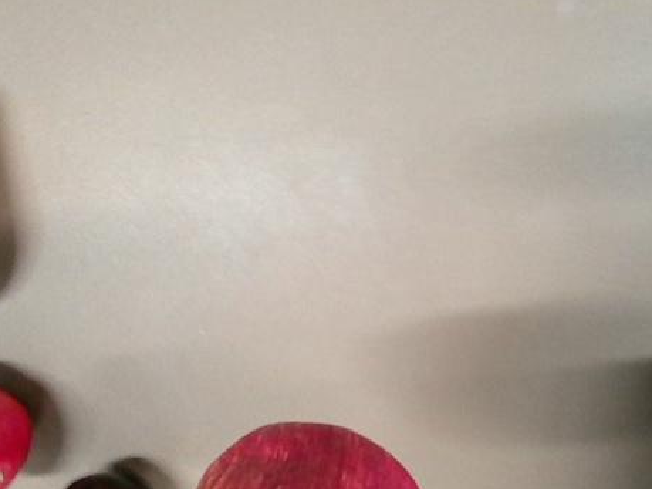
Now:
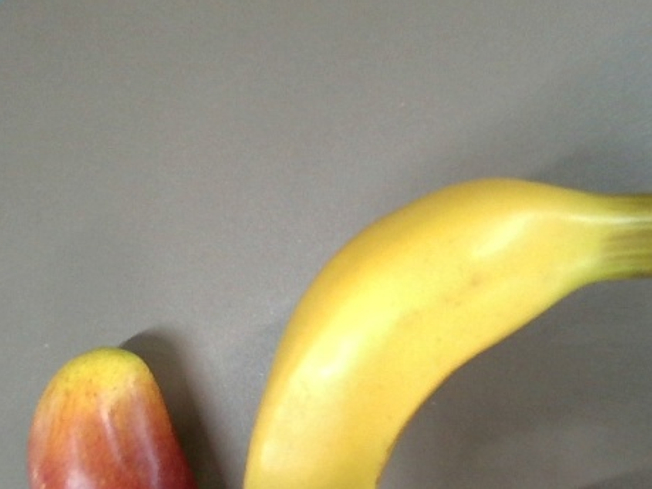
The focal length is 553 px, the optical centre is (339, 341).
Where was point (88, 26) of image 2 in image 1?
out of view
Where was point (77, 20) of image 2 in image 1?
out of view
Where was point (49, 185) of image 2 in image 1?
out of view
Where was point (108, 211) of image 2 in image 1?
out of view
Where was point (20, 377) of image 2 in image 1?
out of view
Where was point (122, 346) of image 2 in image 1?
out of view
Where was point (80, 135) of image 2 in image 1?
out of view
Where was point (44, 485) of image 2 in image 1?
out of view
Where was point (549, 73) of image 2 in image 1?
out of view
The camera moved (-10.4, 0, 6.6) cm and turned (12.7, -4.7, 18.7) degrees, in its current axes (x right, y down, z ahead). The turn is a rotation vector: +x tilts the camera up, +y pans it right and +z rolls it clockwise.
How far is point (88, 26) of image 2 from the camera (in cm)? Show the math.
Match in image 1: out of view, so can't triangulate
Depth by eye ≈ 24.5 cm
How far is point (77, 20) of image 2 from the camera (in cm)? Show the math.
Match in image 1: out of view, so can't triangulate
Depth by eye ≈ 24.6 cm
